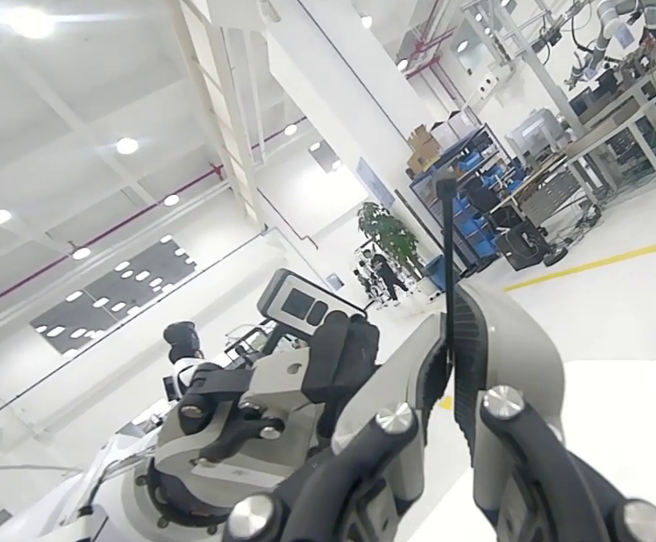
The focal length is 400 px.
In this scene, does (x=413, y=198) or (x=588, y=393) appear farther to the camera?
(x=413, y=198)

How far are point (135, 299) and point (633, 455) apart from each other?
889.5 centimetres

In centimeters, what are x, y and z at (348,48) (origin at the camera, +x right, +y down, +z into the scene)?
(38.5, -303.4, 587.7)

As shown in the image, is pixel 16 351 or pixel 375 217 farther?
pixel 16 351

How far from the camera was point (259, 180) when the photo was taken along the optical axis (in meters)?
8.800

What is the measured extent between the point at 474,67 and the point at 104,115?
6522mm

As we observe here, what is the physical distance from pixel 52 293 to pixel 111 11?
4.522 metres

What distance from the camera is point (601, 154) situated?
11.783 ft

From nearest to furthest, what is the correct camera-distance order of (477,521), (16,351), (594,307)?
(477,521)
(594,307)
(16,351)

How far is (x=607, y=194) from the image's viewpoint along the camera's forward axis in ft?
11.732

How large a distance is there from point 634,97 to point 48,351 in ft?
30.185

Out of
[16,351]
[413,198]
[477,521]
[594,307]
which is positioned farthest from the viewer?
[16,351]

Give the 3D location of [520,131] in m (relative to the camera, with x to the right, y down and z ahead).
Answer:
(2.089, -1.537, 4.003)

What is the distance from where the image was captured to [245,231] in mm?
8970

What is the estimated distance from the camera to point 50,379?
795.2 cm

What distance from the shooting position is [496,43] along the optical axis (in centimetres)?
381.5

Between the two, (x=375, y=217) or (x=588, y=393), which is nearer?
(x=588, y=393)

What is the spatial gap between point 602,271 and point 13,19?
23.712ft

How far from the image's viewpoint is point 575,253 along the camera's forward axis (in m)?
3.058

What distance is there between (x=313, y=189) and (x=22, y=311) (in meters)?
5.168

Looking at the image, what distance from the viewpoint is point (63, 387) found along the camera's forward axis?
7936 millimetres

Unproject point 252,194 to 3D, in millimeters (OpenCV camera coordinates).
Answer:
(-1310, -1444, 8678)

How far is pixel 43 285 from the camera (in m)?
8.355
